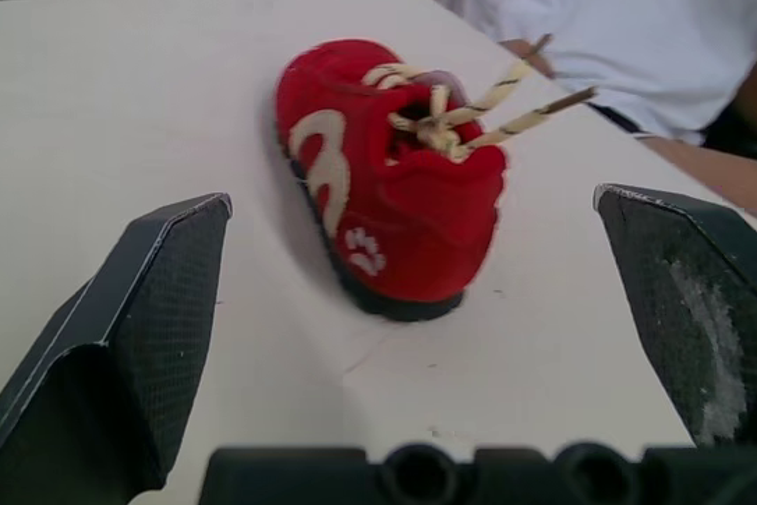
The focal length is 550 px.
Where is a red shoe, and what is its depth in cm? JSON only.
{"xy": [403, 193], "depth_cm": 17.7}
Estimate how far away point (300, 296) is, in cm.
20.7
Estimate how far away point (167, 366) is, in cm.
7.2
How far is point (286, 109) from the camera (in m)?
0.253
